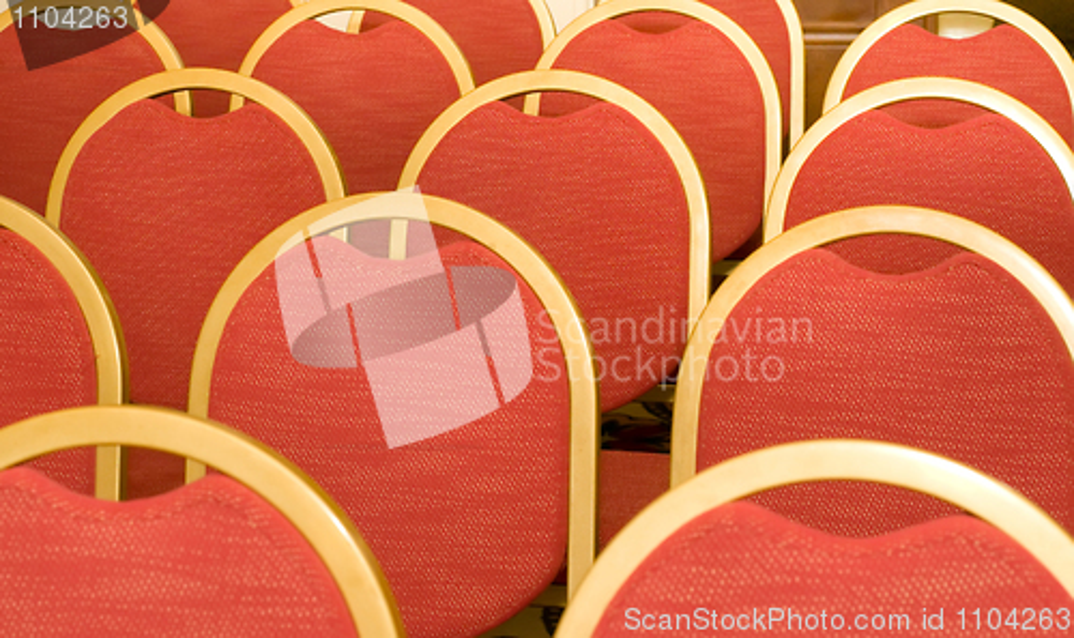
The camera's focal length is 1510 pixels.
Prompt: Quick check: width of the red chair at 417,400?
Response: approximately 45 cm

Prompt: Quick check: width of the gold chair frame at 497,245?
Response: approximately 42 cm

Prompt: How long would a straight line from the red chair at 417,400 to the gold chair frame at 497,245 be?
Response: approximately 19 cm

